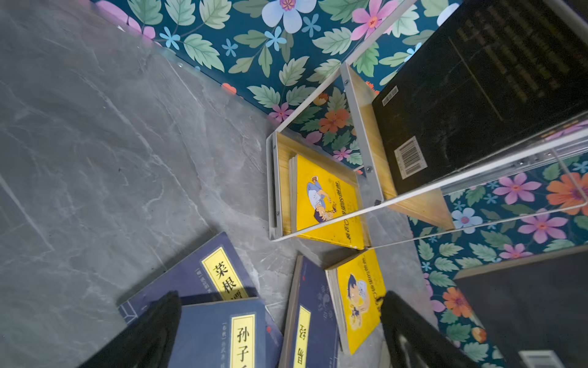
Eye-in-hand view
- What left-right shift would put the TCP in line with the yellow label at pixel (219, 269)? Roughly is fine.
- 8 cm to the left
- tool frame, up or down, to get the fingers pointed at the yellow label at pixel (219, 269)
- down
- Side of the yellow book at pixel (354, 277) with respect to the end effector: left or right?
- right
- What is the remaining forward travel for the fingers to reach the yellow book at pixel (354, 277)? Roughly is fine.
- 25 cm
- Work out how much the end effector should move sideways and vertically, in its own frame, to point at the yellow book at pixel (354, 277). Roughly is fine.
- 16 cm to the right, 27 cm down
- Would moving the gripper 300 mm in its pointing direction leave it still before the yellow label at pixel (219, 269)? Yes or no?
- no
